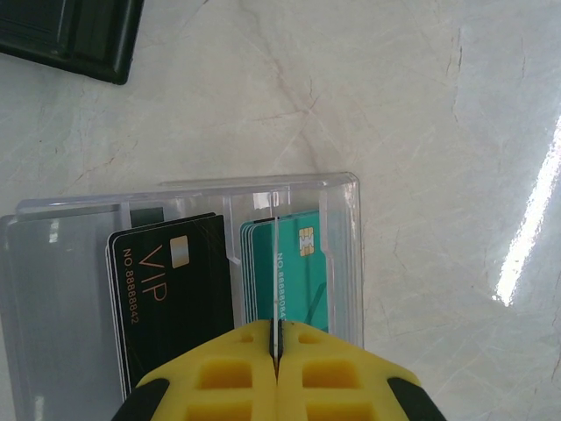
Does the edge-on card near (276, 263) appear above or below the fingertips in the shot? Above.
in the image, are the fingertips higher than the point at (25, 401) Yes.
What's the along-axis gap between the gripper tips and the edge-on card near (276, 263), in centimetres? 3.4 cm forward.
